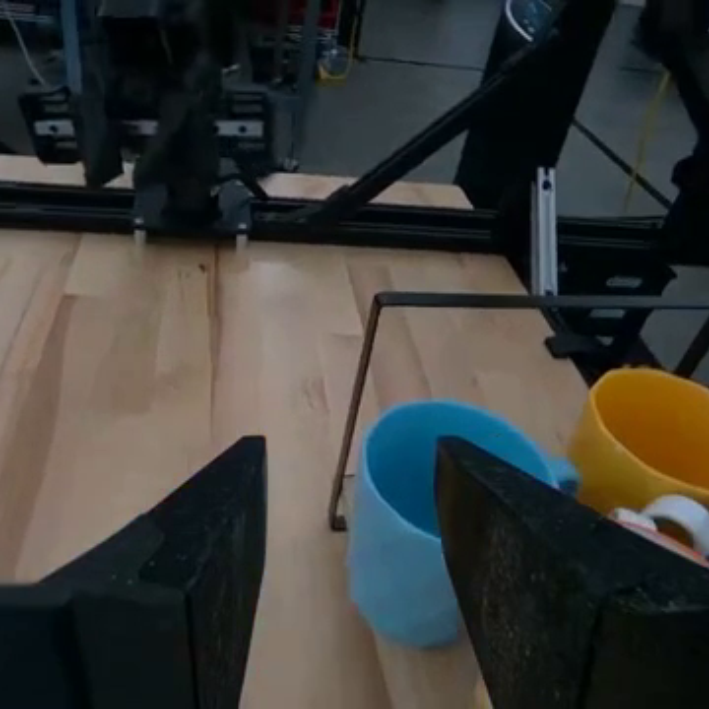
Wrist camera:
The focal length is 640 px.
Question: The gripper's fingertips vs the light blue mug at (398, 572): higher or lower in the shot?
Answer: higher

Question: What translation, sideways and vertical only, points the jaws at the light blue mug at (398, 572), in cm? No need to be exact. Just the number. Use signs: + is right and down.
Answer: +3, +14

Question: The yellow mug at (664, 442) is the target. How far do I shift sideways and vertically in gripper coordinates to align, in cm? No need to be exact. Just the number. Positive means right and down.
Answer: +19, +11

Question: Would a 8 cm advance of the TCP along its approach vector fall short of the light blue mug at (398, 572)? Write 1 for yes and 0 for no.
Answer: 1

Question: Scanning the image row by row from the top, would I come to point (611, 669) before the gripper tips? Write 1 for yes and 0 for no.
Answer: 0

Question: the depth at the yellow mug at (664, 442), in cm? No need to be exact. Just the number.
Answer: 36

